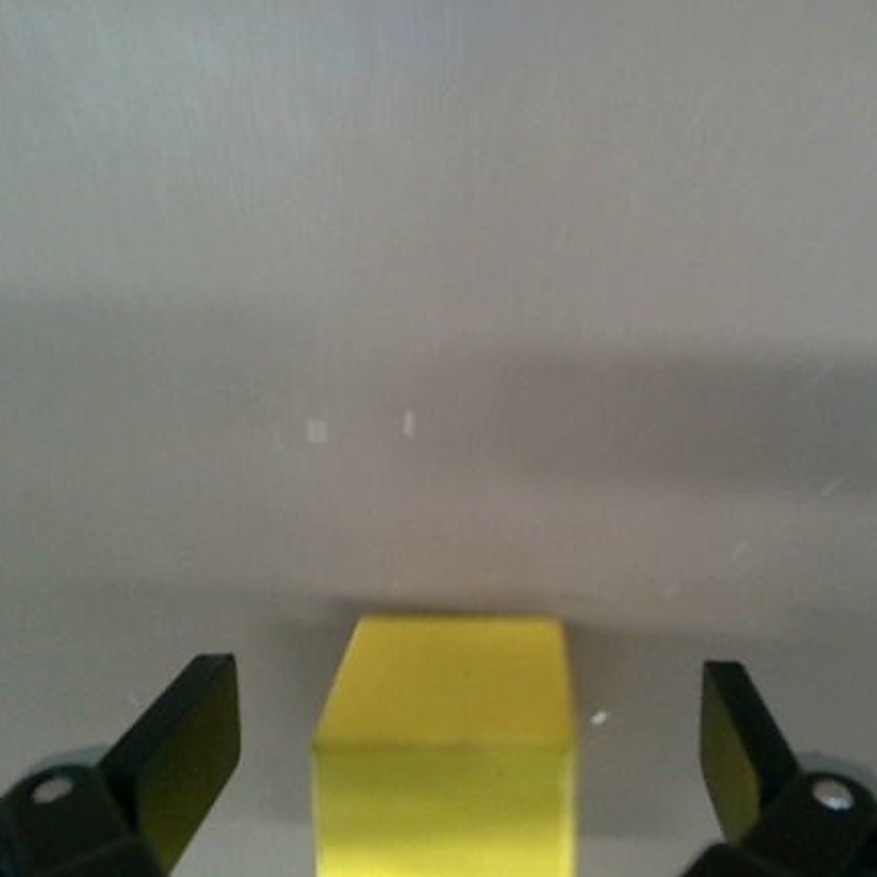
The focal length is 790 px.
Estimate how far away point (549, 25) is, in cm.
16.5
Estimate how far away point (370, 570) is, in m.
0.191
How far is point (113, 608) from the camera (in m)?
0.192
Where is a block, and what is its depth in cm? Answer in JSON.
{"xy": [445, 735], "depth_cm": 14.9}
